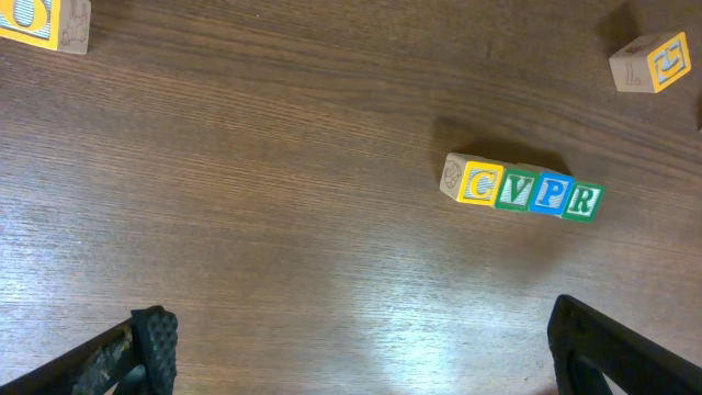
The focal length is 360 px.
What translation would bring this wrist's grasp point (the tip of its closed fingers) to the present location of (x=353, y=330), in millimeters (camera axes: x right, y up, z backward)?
(3, -80, -210)

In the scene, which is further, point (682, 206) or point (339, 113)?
point (682, 206)

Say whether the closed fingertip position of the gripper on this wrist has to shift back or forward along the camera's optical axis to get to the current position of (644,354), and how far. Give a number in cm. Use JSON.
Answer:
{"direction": "back", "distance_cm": 3.2}

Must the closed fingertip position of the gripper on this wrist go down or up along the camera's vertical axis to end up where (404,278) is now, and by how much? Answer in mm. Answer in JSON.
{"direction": "down", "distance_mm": 33}

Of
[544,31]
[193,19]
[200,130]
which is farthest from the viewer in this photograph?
[544,31]

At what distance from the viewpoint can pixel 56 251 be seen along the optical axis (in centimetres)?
23.6

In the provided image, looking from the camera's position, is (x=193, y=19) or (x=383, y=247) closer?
(x=193, y=19)

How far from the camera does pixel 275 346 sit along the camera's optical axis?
29.4 cm

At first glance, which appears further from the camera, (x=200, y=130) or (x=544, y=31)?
(x=544, y=31)

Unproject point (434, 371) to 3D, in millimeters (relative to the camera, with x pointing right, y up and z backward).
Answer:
(80, -166, -339)

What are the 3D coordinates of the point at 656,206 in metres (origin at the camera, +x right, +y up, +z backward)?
(0.283, -0.008, -0.327)

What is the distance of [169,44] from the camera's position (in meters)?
0.211

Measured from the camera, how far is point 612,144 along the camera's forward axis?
0.296 meters

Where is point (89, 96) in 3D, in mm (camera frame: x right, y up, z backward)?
(-157, 61, -211)

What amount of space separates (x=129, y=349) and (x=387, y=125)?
0.210m

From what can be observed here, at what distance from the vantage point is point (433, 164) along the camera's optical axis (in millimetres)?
270

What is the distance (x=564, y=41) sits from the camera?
0.259 meters

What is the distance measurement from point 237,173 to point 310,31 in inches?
4.12

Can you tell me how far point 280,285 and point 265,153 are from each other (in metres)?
0.105

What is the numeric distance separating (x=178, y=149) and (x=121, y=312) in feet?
0.429

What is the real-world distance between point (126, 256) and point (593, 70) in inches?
14.58

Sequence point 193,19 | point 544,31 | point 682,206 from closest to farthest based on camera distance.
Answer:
point 193,19 → point 544,31 → point 682,206

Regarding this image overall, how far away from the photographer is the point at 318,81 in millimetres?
235

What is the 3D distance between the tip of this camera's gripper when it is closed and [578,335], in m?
0.054

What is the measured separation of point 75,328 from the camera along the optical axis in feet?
0.838

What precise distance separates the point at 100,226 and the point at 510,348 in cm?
36.7

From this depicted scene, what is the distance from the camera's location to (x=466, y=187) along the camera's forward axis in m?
0.248
